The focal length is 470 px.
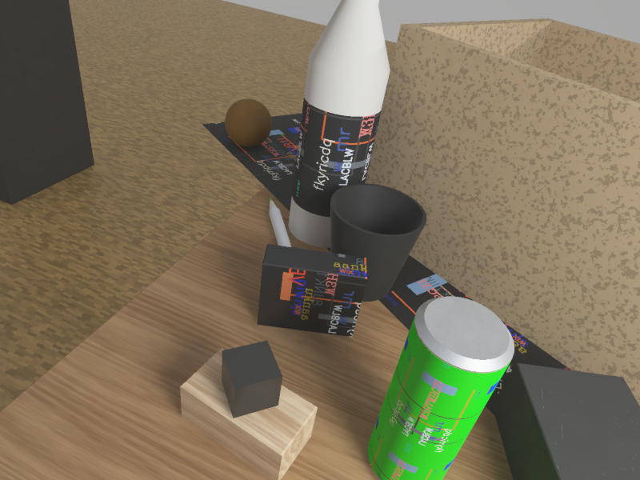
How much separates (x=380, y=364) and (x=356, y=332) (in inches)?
1.50

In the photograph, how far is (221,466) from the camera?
30.3 centimetres

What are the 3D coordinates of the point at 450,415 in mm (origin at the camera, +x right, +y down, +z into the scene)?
(69, 93, 249)

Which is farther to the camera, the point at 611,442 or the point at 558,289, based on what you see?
the point at 558,289

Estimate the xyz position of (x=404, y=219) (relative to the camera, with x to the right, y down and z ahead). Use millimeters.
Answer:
(82, -20, 455)

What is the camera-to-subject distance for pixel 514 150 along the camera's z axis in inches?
15.54

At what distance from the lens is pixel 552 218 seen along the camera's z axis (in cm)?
38.7

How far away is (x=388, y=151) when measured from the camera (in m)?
0.500

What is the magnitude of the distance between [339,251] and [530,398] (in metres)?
0.190

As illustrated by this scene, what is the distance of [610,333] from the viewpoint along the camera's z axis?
0.380 meters

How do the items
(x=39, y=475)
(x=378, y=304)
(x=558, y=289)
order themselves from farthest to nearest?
(x=378, y=304)
(x=558, y=289)
(x=39, y=475)

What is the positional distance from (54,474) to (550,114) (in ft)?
1.392

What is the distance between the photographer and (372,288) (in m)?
0.436

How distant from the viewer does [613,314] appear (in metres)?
0.374

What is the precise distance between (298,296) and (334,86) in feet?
0.608

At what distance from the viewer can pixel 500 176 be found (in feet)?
1.348

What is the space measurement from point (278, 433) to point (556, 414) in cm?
18.3

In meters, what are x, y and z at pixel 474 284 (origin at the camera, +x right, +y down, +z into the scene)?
(0.154, 0.044, 0.467)

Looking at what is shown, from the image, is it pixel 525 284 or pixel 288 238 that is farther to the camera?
pixel 288 238

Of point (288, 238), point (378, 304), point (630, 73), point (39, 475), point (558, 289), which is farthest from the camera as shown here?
point (630, 73)

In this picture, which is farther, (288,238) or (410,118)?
(288,238)

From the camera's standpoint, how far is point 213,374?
1.037 feet

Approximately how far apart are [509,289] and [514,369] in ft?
0.366
